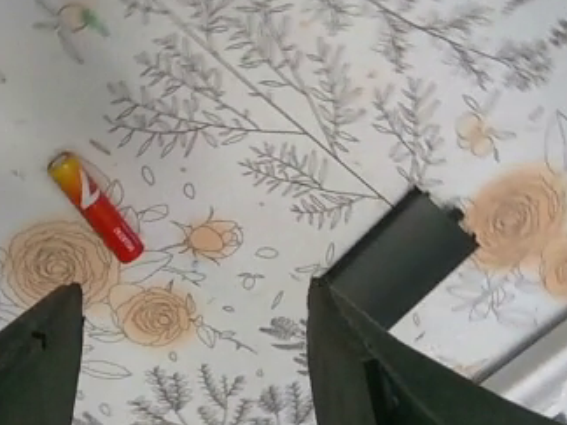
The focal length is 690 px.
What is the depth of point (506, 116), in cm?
24.3
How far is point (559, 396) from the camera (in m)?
0.285
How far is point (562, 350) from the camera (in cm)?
28.1
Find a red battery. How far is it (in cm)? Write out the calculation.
Location: (67, 170)
Endpoints: (56, 156), (135, 257)
Span in pixels = √((135 − 56)² + (257 − 156)²) = 128 px
True span ≈ 4.3 cm
Distance from the camera = focal length × true span ÷ span in pixels = 690 × 4.3 ÷ 128 = 23.2 cm
